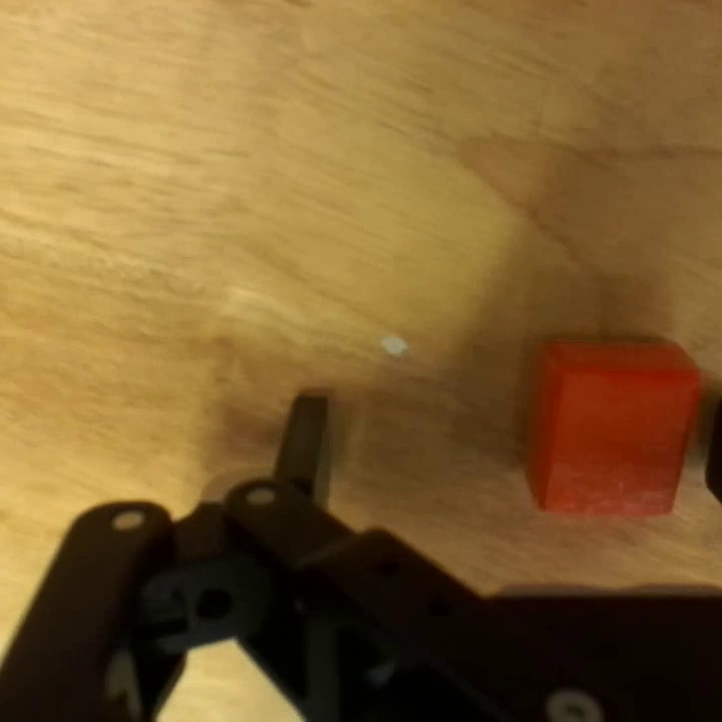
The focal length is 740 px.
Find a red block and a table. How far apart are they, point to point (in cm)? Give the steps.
Red block: pixel (616, 434), depth: about 14.2 cm
Table: pixel (83, 152), depth: about 13.9 cm
Difference across the image: about 11.5 cm
Depth difference = 14.2 - 13.9 = 0.3 cm
Distance = sqrt(difference across the image^2 + depth difference^2) = sqrt(11.5^2 + 0.3^2) = 11.5 cm
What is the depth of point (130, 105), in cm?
13.6
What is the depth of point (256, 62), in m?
0.13
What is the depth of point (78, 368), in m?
0.15
